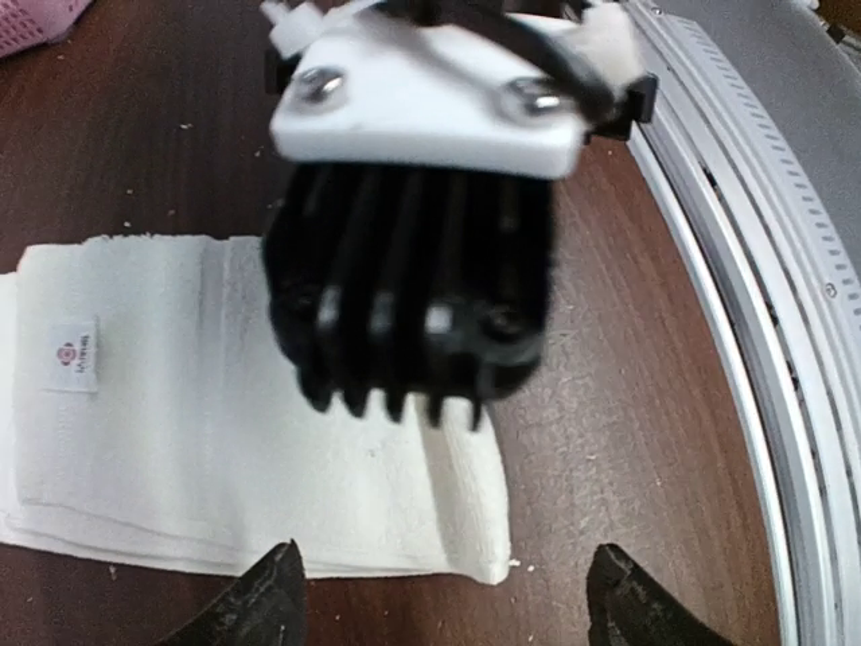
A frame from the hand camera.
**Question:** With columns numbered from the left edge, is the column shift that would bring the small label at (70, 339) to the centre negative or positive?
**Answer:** positive

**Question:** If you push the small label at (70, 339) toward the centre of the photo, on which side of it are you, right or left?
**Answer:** left

